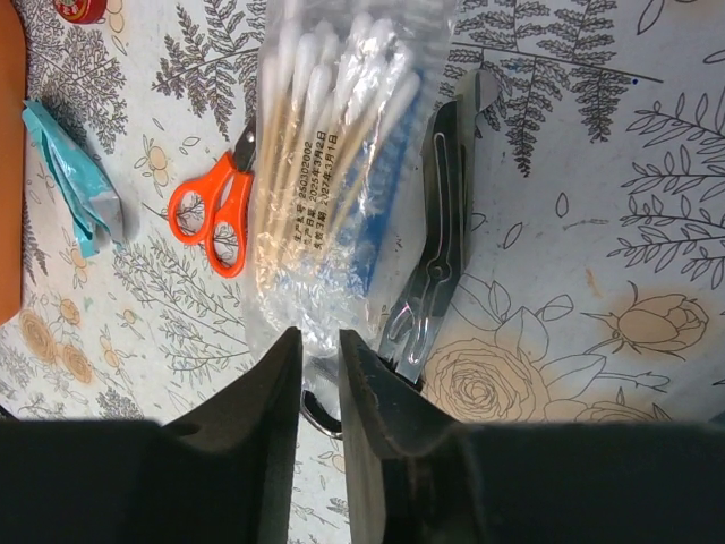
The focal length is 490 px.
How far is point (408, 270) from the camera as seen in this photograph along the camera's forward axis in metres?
0.160

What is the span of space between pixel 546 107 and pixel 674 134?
0.028 m

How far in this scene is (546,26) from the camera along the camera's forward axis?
12.0 cm

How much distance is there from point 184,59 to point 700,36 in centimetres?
15.2

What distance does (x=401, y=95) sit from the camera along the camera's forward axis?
13.1 cm

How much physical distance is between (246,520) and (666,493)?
42mm

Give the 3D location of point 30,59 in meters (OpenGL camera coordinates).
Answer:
(-0.152, 0.097, -0.211)

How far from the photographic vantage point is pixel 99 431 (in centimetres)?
3.1

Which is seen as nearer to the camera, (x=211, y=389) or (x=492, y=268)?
(x=492, y=268)

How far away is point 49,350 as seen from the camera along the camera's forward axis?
304mm

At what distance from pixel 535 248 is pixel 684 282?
1.40 inches

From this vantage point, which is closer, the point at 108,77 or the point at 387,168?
the point at 387,168

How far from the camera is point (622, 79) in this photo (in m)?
0.117

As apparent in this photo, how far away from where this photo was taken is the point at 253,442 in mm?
61

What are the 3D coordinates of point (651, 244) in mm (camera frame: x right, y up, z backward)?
(71, 7, -127)

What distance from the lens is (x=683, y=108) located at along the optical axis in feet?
0.375

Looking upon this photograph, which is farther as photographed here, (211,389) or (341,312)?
(211,389)
